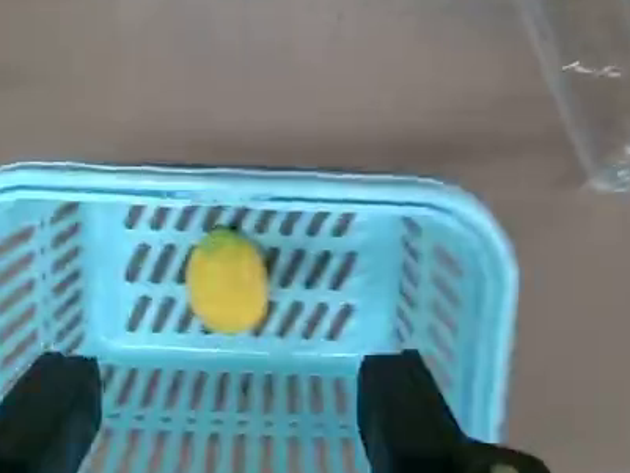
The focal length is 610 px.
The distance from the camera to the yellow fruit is 46.4 cm.
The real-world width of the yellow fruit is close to 6.4 cm.
